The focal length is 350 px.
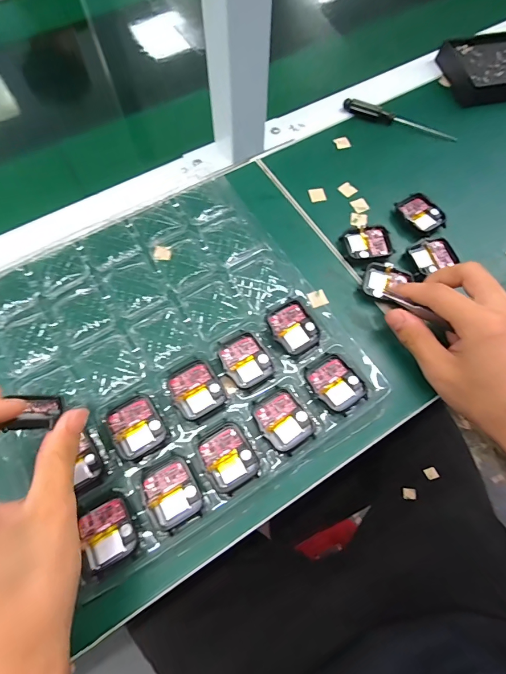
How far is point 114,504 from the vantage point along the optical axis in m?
0.251

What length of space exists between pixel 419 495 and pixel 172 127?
2.709 feet

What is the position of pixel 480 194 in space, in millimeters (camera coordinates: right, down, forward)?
(239, -150, 370)

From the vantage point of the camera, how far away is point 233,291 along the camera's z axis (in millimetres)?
316

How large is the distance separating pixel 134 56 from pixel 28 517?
30.01 inches

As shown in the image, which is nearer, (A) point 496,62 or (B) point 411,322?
(B) point 411,322

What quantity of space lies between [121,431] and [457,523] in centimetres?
46.5

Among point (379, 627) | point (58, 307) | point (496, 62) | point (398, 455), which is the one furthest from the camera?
point (398, 455)

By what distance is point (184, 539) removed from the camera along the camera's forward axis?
245 millimetres

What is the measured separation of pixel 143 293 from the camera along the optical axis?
314 mm

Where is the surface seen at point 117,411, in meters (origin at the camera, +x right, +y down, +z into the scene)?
(-0.104, 0.058, 0.272)

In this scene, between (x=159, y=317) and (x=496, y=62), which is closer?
(x=159, y=317)

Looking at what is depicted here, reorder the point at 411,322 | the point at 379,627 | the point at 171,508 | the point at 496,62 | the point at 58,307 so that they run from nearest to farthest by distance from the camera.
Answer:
1. the point at 171,508
2. the point at 411,322
3. the point at 58,307
4. the point at 379,627
5. the point at 496,62

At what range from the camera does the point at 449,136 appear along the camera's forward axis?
40.2cm

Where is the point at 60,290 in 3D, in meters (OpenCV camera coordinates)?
(-0.172, -0.041, 0.314)

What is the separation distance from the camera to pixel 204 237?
1.104ft

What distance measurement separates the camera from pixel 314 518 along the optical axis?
49.2 centimetres

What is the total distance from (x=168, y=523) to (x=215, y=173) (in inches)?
12.60

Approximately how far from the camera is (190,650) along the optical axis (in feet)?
1.311

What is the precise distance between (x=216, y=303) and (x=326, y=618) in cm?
36.7

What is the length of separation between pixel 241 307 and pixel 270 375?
6.7 cm

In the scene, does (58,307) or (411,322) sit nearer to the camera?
(411,322)

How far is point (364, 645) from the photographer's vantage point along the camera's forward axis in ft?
1.177
